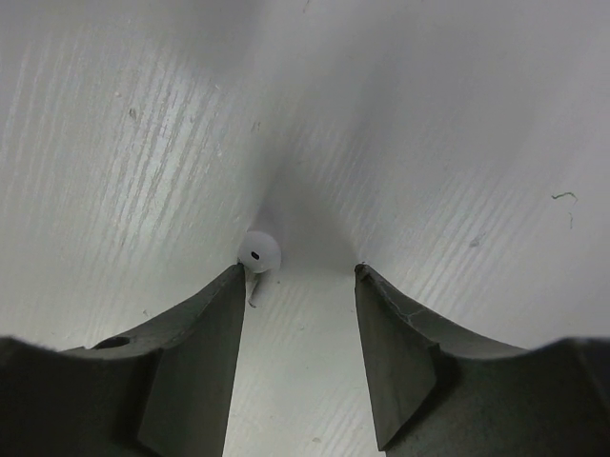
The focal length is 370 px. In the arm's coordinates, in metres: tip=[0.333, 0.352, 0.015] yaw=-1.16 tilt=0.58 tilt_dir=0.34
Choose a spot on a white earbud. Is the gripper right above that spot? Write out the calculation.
White earbud: pixel (259, 252)
Spot straight below the gripper: (300, 268)
Offset right in the picture ~ -0.016 m
Offset up in the picture ~ 0.008 m
Picture right, in the arm's axes = (cos(yaw), sin(yaw)) = (cos(-1.16), sin(-1.16)) = (0.399, -0.917)
Picture up, in the arm's axes = (-sin(yaw), cos(yaw)) = (0.917, 0.399)
Move = offset right * picture right + offset up * picture up = -0.016 * (0.399, -0.917) + 0.008 * (0.917, 0.399) = (0.001, 0.018) m
New position = tip + move = (0.333, 0.352) + (0.001, 0.018) = (0.334, 0.370) m
Distance to move = sqrt(0.001**2 + 0.018**2) = 0.018 m
Lined up (within 0.02 m)? 0.018 < 0.02, so yes
